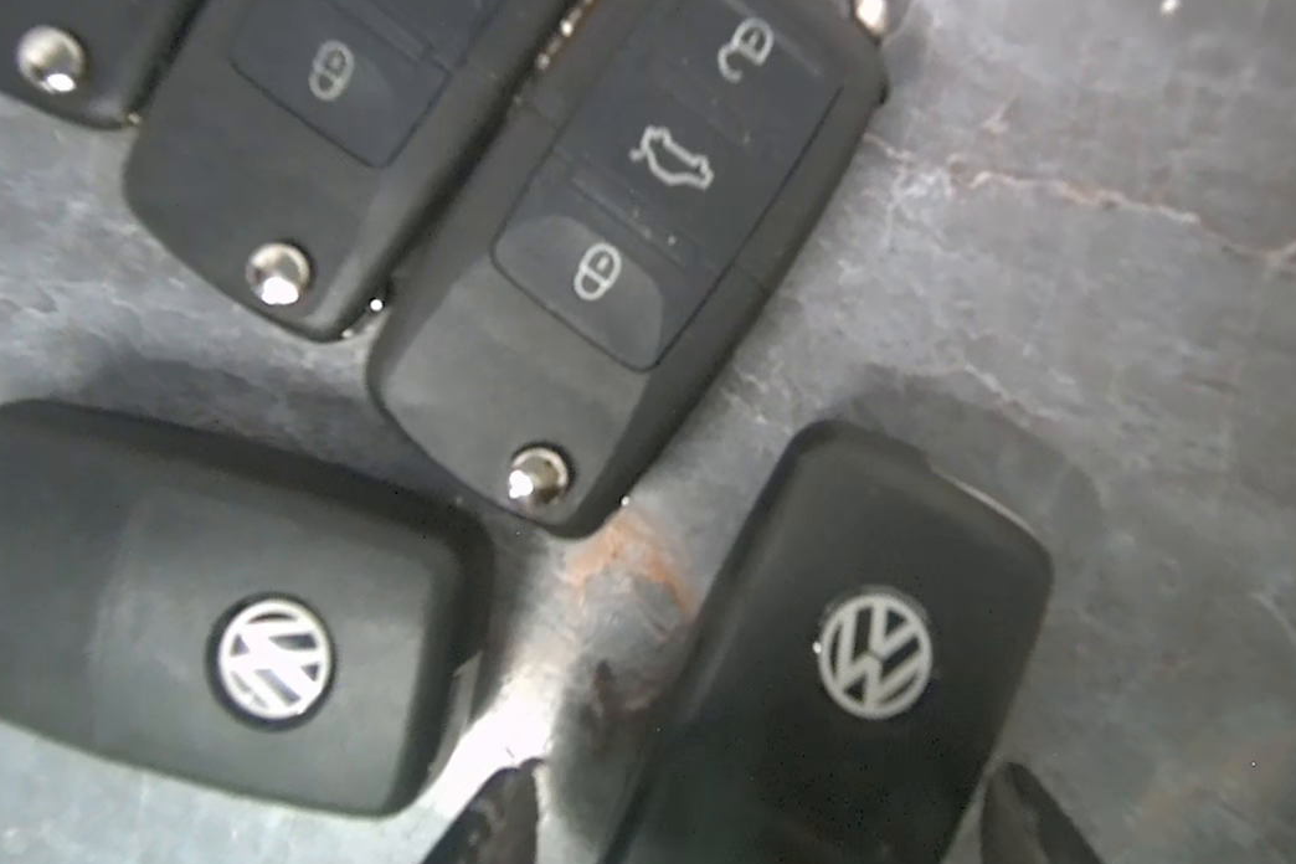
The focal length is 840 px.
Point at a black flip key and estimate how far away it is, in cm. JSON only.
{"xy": [838, 700], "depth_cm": 8.6}
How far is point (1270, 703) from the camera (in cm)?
10.1
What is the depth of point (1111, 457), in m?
0.102
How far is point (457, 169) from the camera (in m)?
0.090
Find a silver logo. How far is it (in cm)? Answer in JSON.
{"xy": [872, 633], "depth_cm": 8.6}
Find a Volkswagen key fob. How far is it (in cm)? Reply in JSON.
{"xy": [193, 602], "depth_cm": 8.9}
